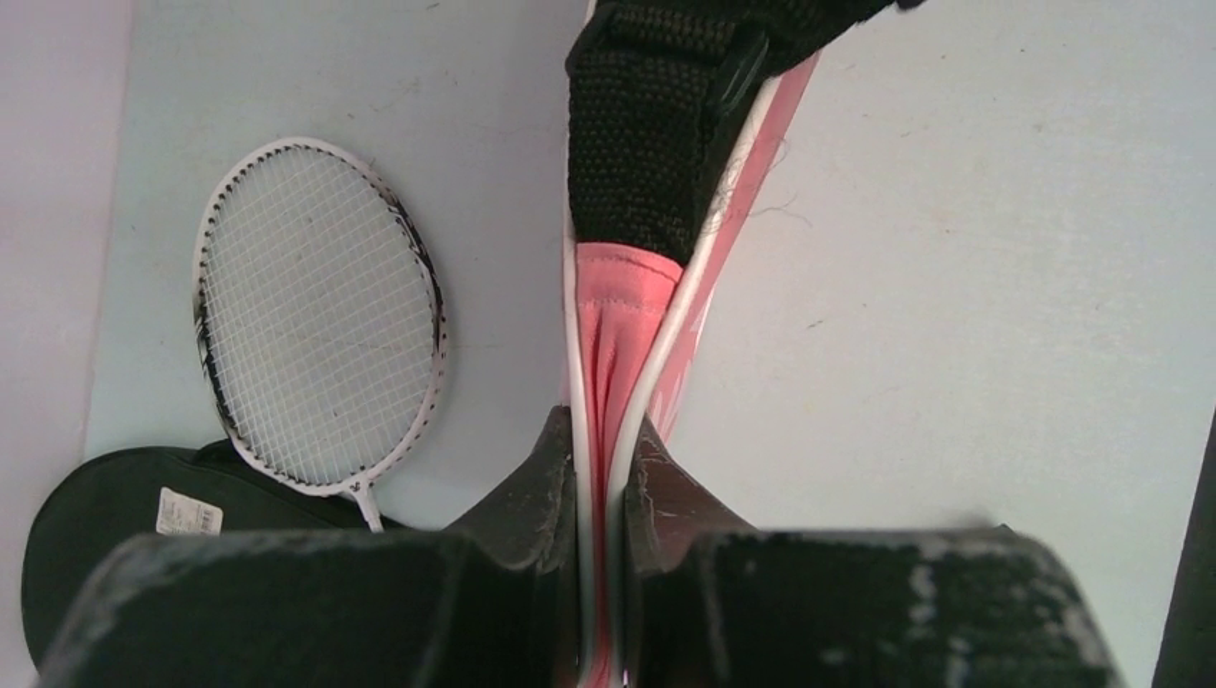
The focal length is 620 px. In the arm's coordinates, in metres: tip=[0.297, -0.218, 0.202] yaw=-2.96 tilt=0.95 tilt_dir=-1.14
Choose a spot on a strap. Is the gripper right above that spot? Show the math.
Strap: pixel (673, 60)
Where the gripper would land: (726, 386)
Error right in the picture: about 0.032 m, after correcting for the viewing angle (in raw pixels, the point is left of the landing spot)
Error up in the picture: about 0.056 m
Picture right, in the arm's axes = (cos(yaw), sin(yaw)) = (cos(-2.96), sin(-2.96)) = (-0.984, -0.181)
Picture up, in the arm's axes = (-sin(yaw), cos(yaw)) = (0.181, -0.984)
Move = error right * picture right + error up * picture up = 0.032 * (-0.984, -0.181) + 0.056 * (0.181, -0.984) = (-0.021, -0.061) m
Target = tip + move = (0.297, -0.218) + (-0.021, -0.061) = (0.276, -0.279) m
Distance to move = sqrt((-0.021)^2 + (-0.061)^2) = 0.065 m
Lined up (within 0.02 m)? 0.065 >= 0.02, so no
